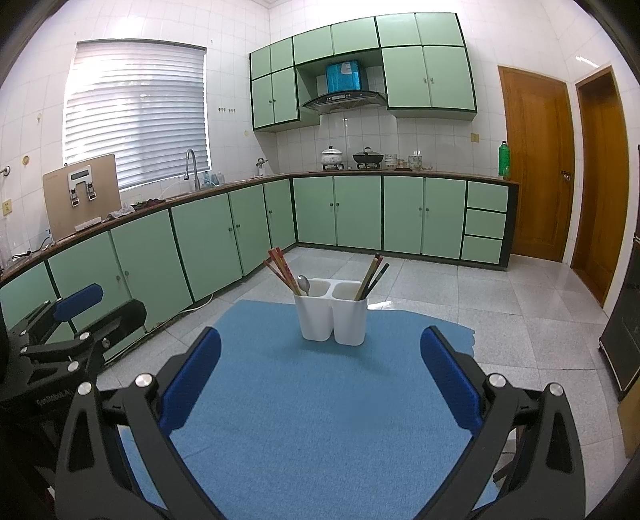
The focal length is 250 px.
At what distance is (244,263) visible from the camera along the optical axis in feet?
6.31

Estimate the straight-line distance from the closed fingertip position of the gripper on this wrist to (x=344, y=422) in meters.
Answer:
0.30

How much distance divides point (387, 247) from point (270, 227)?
1079mm

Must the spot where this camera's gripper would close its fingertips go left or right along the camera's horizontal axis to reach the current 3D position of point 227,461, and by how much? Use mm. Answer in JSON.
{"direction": "left", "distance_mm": 144}

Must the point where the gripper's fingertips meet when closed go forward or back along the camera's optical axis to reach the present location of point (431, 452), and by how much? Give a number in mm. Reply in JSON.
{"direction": "forward", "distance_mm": 125}

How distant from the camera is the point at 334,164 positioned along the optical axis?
2325 mm

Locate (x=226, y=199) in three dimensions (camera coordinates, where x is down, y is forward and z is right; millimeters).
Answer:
(-466, 1666, -695)

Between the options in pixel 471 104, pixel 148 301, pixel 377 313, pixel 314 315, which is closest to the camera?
pixel 314 315

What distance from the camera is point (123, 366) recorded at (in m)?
0.99

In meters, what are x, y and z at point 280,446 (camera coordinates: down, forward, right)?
(0.282, 0.295, -0.062)

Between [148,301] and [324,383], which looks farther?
[148,301]

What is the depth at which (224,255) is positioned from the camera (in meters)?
1.73

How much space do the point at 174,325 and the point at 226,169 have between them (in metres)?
1.61

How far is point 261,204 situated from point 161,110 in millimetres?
1304

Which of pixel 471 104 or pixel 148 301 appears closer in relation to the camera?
pixel 148 301

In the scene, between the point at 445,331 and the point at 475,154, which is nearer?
the point at 445,331

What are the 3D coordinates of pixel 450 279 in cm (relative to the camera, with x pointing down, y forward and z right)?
(12.8, 172.1, 100.8)

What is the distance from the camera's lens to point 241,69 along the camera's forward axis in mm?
2019

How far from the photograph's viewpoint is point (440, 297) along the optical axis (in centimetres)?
151.6

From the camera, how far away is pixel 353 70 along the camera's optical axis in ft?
6.02

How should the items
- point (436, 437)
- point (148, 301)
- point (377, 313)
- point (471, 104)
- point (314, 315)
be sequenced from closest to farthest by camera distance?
1. point (436, 437)
2. point (314, 315)
3. point (377, 313)
4. point (148, 301)
5. point (471, 104)

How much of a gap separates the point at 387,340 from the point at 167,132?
2.23 m

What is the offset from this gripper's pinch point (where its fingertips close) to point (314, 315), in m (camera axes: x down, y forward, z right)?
(0.072, 0.366, -0.014)

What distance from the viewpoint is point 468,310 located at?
1334 millimetres

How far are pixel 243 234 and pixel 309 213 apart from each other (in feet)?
2.62

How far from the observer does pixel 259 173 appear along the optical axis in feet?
8.49

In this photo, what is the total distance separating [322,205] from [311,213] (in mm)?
156
